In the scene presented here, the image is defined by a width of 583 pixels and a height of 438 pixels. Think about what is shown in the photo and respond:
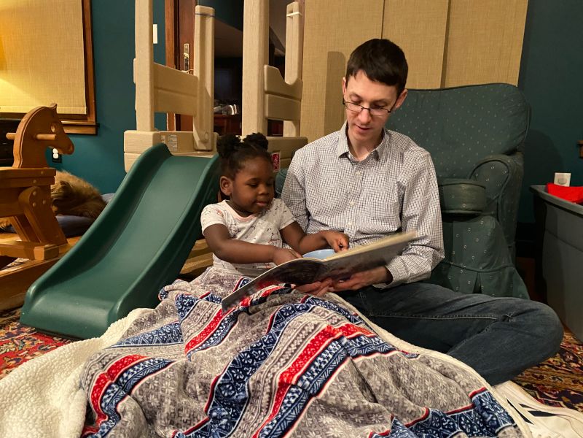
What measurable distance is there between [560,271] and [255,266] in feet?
4.67

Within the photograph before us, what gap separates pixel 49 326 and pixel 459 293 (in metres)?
1.33

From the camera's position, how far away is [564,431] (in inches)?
42.9

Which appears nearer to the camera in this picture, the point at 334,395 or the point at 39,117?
the point at 334,395

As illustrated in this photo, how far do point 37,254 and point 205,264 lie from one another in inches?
34.5

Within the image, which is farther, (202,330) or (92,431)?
(202,330)

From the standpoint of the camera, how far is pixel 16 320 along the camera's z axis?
75.6 inches

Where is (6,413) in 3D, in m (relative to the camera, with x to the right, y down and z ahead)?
(-0.60, 0.41, 0.99)

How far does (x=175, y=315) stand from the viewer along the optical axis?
54.4 inches

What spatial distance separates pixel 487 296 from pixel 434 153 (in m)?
1.02

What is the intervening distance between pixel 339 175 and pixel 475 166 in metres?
0.64

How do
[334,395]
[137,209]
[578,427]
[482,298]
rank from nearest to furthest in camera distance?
[334,395] → [578,427] → [482,298] → [137,209]

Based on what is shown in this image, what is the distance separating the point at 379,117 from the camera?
1360mm

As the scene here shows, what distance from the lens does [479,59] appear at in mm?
2631

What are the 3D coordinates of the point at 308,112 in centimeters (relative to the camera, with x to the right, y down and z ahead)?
(11, -68, 300)

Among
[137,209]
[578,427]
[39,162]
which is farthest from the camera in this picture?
[39,162]

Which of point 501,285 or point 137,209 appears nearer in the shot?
point 501,285

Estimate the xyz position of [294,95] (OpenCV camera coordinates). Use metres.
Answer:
(0.01, -0.71, 2.69)

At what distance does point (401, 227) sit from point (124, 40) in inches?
136

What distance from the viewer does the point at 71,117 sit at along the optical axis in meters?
4.18

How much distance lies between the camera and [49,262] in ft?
7.94

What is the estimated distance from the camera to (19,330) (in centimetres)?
181

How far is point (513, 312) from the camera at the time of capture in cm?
125
